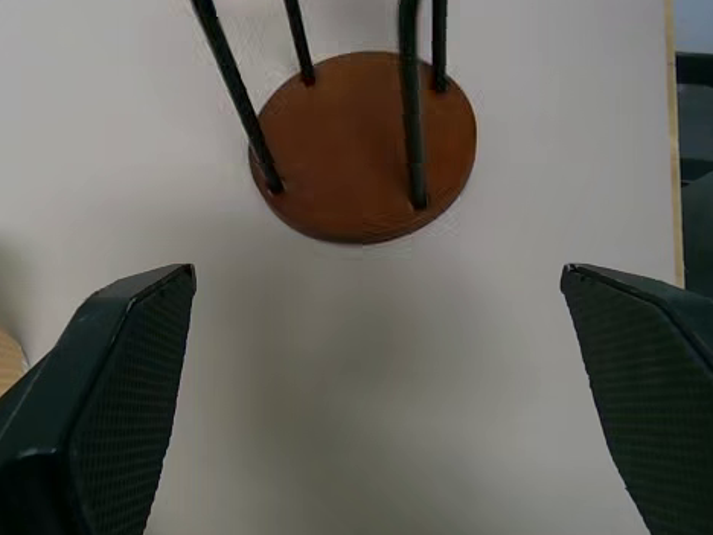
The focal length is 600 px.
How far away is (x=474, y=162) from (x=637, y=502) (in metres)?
0.19

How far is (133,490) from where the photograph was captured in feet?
0.24

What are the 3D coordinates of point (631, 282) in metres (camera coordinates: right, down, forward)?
(0.039, 0.002, 0.089)

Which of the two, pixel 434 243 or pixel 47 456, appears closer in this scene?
pixel 47 456

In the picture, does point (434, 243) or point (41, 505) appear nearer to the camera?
point (41, 505)

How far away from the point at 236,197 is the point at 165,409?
0.20m

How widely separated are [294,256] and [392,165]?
59mm

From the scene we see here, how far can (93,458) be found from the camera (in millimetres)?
62

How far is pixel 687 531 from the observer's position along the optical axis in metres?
0.07

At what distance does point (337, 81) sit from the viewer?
0.939 ft

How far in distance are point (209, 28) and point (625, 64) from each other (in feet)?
0.67

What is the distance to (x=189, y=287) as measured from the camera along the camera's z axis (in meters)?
0.10

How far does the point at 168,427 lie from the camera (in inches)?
3.50

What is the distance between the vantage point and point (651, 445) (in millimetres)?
81

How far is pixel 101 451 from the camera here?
0.209 ft

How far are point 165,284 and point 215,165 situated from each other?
21.0 centimetres

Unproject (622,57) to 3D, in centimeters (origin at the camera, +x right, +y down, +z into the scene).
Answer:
(12.6, -10.0, 28.8)

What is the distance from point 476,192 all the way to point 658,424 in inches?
7.65

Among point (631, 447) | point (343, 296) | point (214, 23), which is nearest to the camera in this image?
point (631, 447)

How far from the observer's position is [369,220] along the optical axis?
10.10 inches

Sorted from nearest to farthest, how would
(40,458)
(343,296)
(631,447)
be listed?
(40,458) < (631,447) < (343,296)

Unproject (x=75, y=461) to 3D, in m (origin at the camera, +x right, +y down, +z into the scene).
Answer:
(-0.028, 0.019, 0.058)

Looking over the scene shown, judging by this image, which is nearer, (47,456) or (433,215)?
(47,456)
